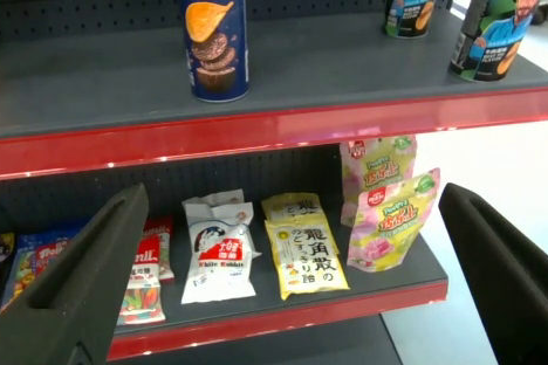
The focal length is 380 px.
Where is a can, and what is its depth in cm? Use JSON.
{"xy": [214, 18], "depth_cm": 35.6}
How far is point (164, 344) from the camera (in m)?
0.704
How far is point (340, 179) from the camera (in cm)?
92.7
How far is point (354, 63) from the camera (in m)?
0.489
